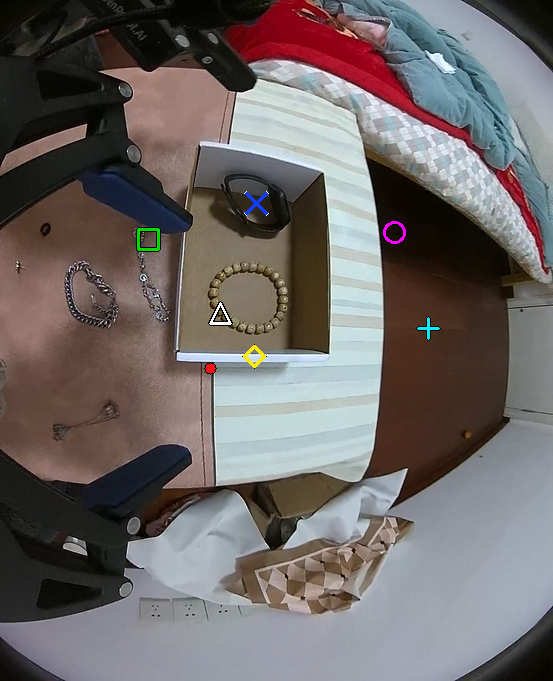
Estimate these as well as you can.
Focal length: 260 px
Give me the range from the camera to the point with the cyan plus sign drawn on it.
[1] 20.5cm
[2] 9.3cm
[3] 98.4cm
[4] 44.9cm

3

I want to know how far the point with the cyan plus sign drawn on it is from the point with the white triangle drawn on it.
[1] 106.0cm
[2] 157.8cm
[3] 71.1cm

1

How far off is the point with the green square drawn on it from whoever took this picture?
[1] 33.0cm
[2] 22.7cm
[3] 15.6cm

2

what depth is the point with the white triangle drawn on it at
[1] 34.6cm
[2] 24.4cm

2

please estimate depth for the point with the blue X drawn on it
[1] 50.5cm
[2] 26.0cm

2

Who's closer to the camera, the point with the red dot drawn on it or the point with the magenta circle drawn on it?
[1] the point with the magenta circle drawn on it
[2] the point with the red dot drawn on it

2

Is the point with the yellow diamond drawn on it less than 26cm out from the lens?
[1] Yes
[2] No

1

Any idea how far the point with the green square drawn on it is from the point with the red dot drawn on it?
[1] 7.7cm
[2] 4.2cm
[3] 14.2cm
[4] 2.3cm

3

